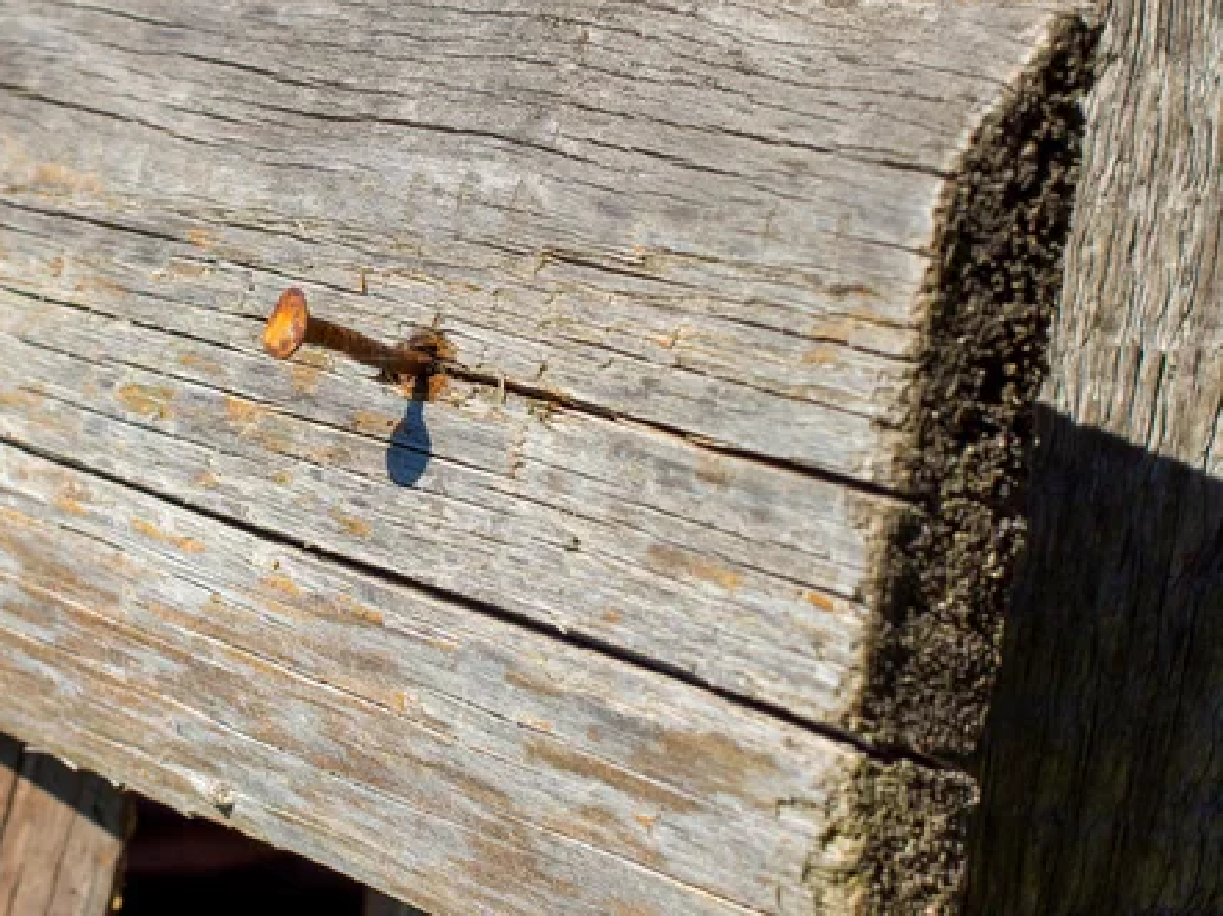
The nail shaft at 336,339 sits 37 centimetres from the camera.
